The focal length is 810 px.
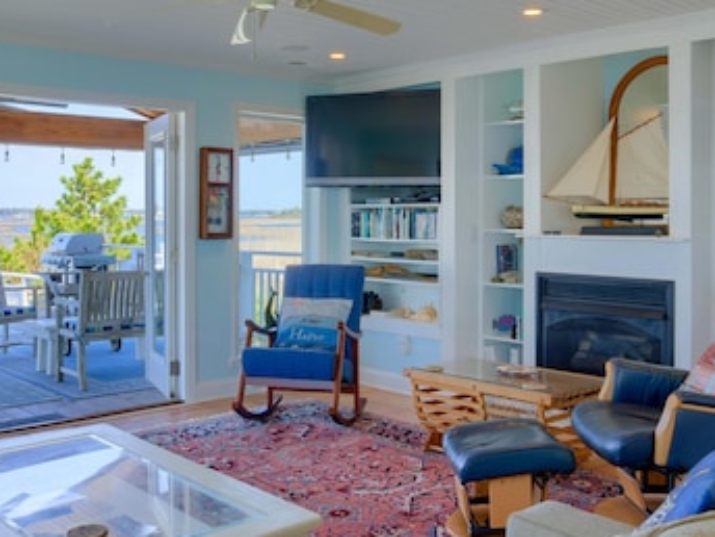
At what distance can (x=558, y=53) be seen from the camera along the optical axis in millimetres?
5054

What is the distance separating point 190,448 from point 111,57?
2.64m

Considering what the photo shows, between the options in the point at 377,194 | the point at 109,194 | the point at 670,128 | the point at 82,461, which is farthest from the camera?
the point at 109,194

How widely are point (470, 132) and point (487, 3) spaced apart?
1.72 metres

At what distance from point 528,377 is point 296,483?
1379 millimetres

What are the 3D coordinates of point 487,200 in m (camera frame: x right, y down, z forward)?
(0.95, -0.50, 5.88)

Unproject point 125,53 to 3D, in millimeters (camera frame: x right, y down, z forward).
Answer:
(-1557, -1447, 5344)

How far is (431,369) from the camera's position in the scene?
183 inches

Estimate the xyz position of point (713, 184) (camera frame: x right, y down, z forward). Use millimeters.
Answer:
(2061, -490, 4665)

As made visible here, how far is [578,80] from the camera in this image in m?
5.39

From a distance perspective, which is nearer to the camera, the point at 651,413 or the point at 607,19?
the point at 651,413

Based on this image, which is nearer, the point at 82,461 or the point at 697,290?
the point at 82,461

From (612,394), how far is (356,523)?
1.40 metres

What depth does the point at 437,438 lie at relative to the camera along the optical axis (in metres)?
4.59

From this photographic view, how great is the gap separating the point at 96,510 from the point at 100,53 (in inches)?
145

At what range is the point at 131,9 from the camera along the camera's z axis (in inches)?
168

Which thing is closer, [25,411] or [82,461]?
[82,461]

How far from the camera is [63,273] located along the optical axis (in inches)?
297

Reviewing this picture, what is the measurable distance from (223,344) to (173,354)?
0.37m

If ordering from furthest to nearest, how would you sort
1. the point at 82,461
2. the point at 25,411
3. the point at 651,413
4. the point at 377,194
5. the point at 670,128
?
1. the point at 377,194
2. the point at 25,411
3. the point at 670,128
4. the point at 651,413
5. the point at 82,461

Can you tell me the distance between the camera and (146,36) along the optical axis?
4928 mm

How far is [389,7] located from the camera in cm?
423

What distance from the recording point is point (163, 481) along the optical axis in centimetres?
266
